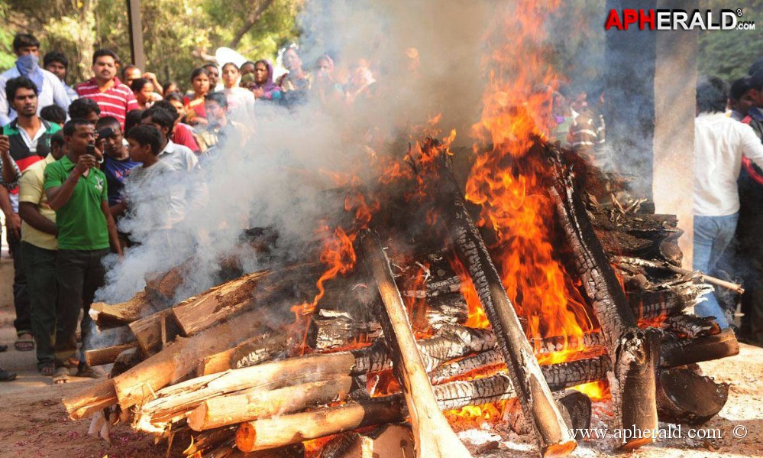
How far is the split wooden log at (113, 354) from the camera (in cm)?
415.2
